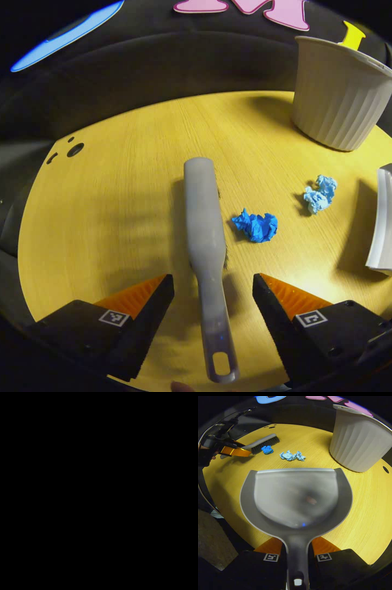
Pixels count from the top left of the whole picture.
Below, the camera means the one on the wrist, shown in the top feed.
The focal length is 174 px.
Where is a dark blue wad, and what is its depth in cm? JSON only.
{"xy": [255, 226], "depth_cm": 18.2}
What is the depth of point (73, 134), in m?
0.359
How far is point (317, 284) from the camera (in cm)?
15.5
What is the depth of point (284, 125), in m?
0.333
